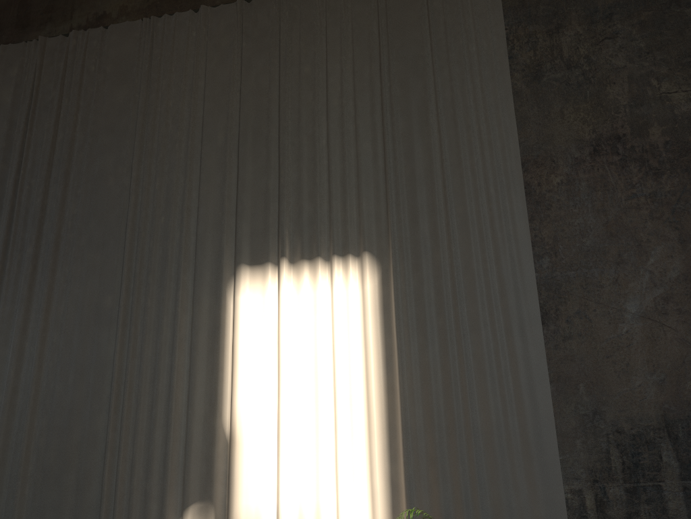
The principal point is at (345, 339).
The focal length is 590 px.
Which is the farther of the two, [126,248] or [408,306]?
[126,248]

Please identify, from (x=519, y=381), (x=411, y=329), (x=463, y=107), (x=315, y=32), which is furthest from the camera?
(x=315, y=32)

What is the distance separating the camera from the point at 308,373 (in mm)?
6914

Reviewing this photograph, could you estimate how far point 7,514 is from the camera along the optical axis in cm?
714

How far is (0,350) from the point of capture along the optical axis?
780cm

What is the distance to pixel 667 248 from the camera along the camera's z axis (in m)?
6.67

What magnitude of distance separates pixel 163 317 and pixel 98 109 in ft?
11.7

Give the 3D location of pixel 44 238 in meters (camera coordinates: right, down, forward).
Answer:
(-4.18, -1.41, 8.24)

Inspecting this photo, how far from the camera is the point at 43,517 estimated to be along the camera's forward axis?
7.03m

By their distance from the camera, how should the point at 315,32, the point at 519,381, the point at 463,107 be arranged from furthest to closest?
the point at 315,32 → the point at 463,107 → the point at 519,381

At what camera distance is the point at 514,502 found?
6106 mm

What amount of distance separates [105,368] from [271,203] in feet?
9.68

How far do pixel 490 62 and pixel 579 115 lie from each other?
4.38ft

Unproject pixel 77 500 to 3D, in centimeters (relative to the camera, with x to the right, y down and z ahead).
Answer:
(-317, 190, 703)

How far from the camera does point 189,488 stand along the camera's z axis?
22.1 ft

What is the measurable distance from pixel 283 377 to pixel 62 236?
12.8 feet

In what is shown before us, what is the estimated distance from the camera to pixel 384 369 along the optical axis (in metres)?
6.77

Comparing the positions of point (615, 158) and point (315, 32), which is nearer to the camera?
point (615, 158)

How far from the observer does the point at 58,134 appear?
28.6ft

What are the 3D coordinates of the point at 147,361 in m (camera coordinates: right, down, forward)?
(-2.45, 0.27, 7.34)

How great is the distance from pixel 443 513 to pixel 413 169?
4097 millimetres

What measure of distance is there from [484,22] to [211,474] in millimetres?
6694

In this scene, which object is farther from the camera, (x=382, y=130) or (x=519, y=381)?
(x=382, y=130)
